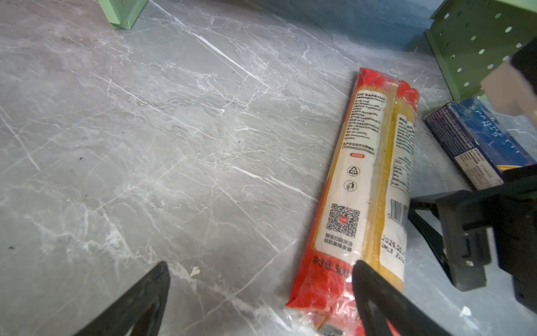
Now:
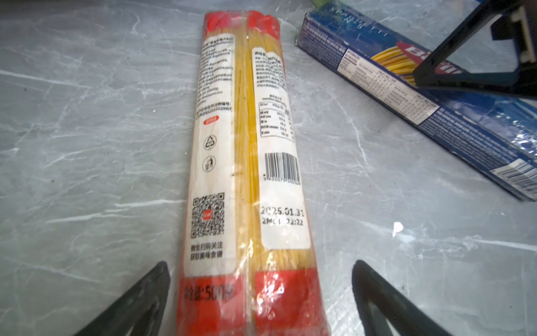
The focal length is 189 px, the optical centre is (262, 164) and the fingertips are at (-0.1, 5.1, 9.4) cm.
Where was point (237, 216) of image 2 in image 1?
[366, 232]
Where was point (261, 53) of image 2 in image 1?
[404, 121]
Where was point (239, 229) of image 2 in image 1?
[366, 241]
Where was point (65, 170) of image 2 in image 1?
[247, 138]
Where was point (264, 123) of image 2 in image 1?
[396, 177]
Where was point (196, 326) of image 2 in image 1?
[323, 284]
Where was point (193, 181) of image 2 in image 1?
[334, 191]
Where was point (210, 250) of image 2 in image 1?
[342, 243]
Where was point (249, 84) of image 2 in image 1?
[389, 141]
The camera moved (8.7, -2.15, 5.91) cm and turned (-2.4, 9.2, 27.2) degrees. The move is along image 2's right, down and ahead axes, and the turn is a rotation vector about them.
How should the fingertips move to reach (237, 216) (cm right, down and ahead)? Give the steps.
Same point in image 1: (366, 232)
Lens distortion: small
Without the rotation = (366, 232) rotated by (2.4, -9.2, -27.2) degrees = (345, 175)
Parallax in x = 345 - 237 = 108 px
Pixels from centre = 345 - 262 = 83 px
Depth = (focal length * move right - pixels from centre * move ahead) / parallax = (189 * 8.7 - 83 * 5.91) / 108 = (1644.3 - 490.53) / 108 = 1153.77 / 108 = 10.7 cm
Right of the camera: about -1.4 cm
Down from the camera: about 2.7 cm
From the fingertips = (right, down, depth) - fingertips = (-1.4, 2.7, 10.7) - (-0.1, 5.1, 9.4) = (-1.3, -2.4, 1.3) cm
Between the fingers? no
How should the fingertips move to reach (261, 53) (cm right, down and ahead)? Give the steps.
Same point in image 1: (404, 121)
Lens distortion: small
Without the rotation = (404, 121) rotated by (2.4, -9.2, -27.2) degrees = (331, 68)
Parallax in x = 331 - 261 = 70 px
Pixels from centre = 331 - 262 = 69 px
Depth = (focal length * move right - pixels from centre * move ahead) / parallax = (189 * 8.7 - 69 * 5.91) / 70 = (1644.3 - 407.79) / 70 = 1236.51 / 70 = 17.7 cm
Right of the camera: about 0.0 cm
Down from the camera: about -9.8 cm
From the fingertips = (right, down, depth) - fingertips = (0.0, -9.8, 17.7) - (-0.1, 5.1, 9.4) = (0.1, -14.9, 8.3) cm
Between the fingers? no
